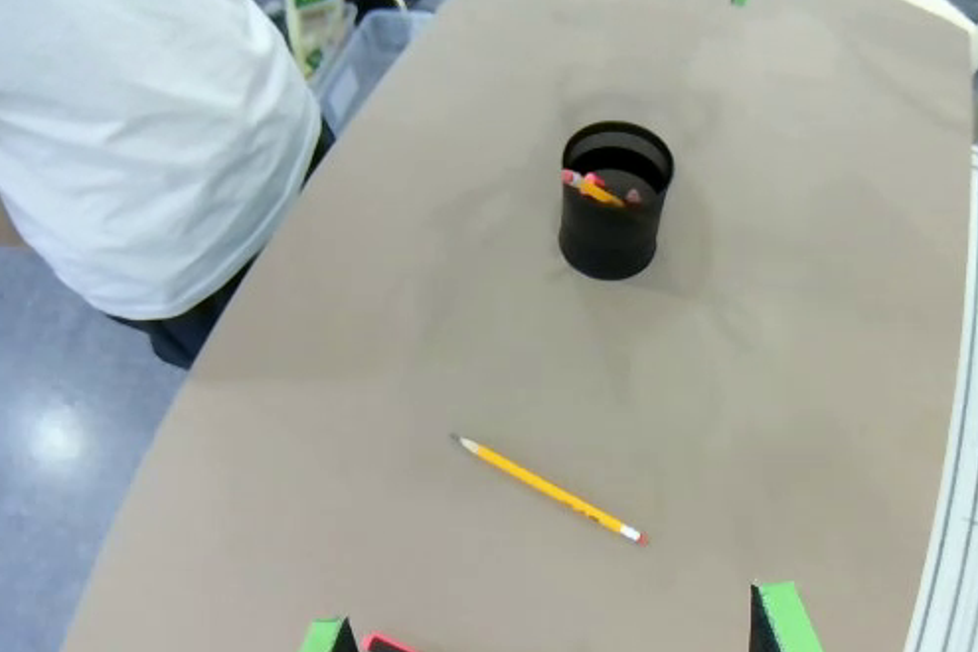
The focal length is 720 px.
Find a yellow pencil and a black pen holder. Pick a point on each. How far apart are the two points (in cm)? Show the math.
Yellow pencil: at (483, 453), depth: about 51.9 cm
Black pen holder: at (605, 238), depth: about 52.4 cm
Gap across the image: about 18.4 cm
Depth gap = 52.4 - 51.9 = 0.5 cm
Straight-line distance = sqrt(gap across the image^2 + depth gap^2) = sqrt(18.4^2 + 0.5^2) = 18.4 cm
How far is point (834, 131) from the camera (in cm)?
64.0
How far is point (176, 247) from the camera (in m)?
0.643
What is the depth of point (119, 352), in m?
1.598
